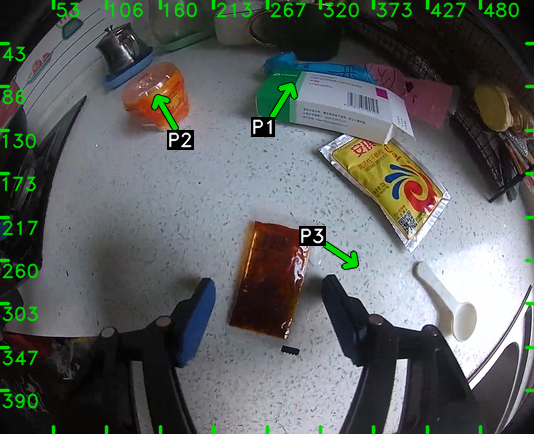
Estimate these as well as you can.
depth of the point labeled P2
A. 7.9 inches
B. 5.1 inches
B
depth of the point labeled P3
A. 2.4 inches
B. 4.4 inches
B
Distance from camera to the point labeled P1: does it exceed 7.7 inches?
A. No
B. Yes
A
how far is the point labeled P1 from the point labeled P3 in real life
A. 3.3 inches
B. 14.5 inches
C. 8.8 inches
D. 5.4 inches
D
